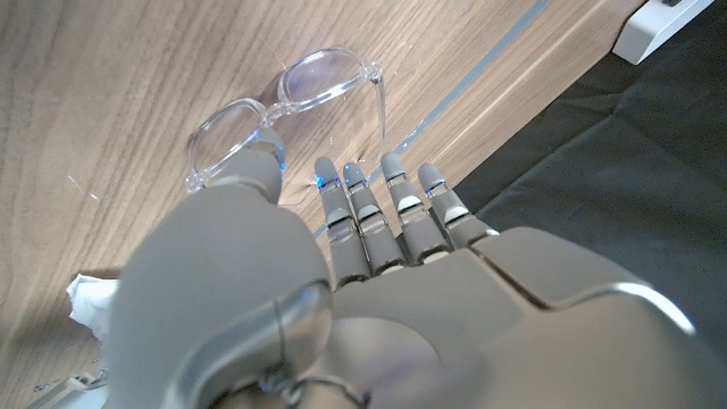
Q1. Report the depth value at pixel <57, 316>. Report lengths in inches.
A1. Around 9.5 in.

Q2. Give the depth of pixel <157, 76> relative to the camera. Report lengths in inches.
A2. 5.7 in.

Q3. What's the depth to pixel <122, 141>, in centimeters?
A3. Close to 15.9 cm.

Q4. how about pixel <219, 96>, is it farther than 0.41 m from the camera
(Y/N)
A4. N.

